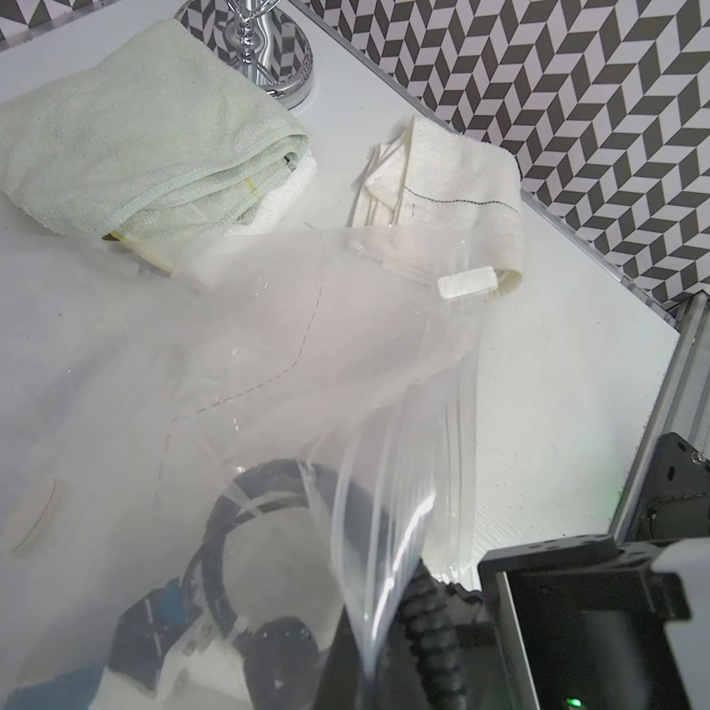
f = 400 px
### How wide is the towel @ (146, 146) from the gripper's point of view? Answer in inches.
I'd say 8.4 inches.

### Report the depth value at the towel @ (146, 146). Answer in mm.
303 millimetres from the camera.

